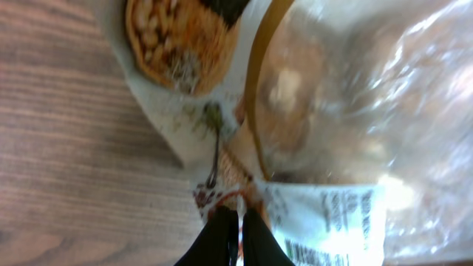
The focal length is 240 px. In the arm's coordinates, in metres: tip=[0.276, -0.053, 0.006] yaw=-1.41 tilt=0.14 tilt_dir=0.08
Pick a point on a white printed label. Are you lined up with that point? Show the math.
White printed label: pixel (327, 218)
Going straight down, the gripper lands at: (234, 218)
Gap right in the picture ~ 0.039 m
Gap up in the picture ~ -0.004 m
Picture right, in the arm's axes = (cos(yaw), sin(yaw)) = (cos(-1.41), sin(-1.41)) = (0.160, -0.987)
Picture up, in the arm's axes = (-sin(yaw), cos(yaw)) = (0.987, 0.160)
Move = gap right * picture right + gap up * picture up = 0.039 * (0.160, -0.987) + (-0.004) * (0.987, 0.160) = (0.002, -0.039) m
New position = tip + move = (0.276, -0.053) + (0.002, -0.039) = (0.278, -0.092) m
Distance to move = sqrt(0.002**2 + (-0.039)**2) = 0.039 m
Lined up (within 0.02 m)? 0.039 >= 0.02, so no
